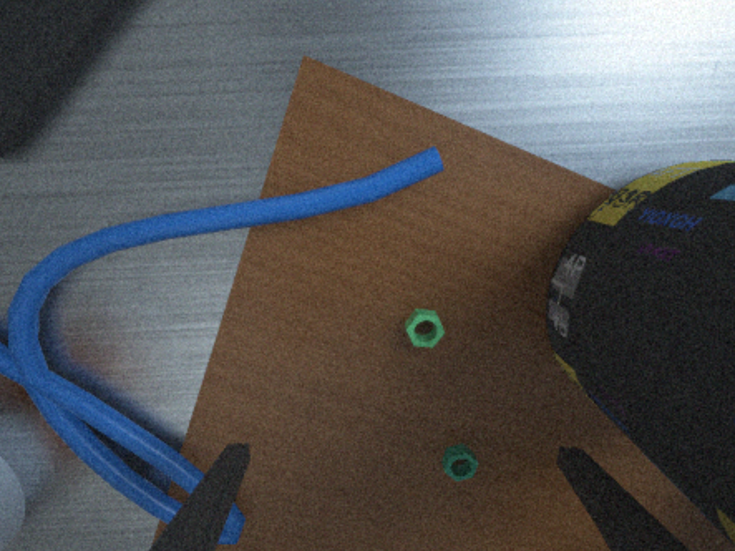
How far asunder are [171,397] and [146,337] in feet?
0.067

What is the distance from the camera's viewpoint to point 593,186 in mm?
114

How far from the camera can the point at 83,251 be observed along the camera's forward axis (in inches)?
4.24

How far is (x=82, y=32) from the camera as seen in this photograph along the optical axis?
3.75 inches

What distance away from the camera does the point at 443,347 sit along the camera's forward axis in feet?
0.412

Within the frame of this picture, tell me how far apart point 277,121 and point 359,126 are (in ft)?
0.068

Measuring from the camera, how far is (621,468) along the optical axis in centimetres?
14.0

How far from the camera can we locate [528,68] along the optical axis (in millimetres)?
106

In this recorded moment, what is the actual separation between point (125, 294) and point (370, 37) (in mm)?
95

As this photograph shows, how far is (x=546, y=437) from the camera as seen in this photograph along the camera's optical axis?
0.444 feet

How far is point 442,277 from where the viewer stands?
0.120 meters

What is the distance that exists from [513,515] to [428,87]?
5.53 inches

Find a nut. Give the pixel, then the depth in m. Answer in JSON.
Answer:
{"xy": [460, 468], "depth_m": 0.135}

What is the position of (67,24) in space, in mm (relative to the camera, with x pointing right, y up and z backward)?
(-66, 55, -93)

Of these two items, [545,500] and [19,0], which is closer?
[19,0]

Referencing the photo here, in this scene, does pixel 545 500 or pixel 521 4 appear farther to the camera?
pixel 545 500

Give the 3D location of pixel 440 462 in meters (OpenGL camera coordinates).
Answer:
(0.024, -0.062, -0.137)
